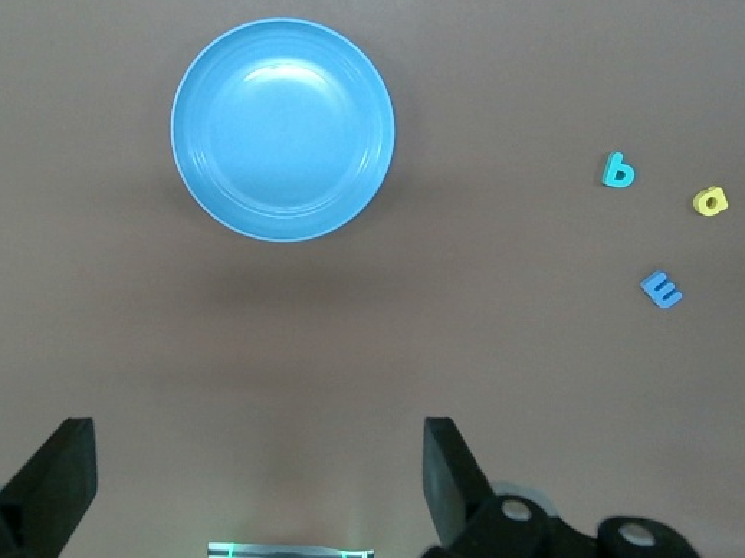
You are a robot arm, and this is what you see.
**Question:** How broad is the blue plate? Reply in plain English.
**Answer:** roughly 7.7 inches

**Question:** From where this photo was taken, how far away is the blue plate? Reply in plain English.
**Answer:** Depth: 20.0 inches.

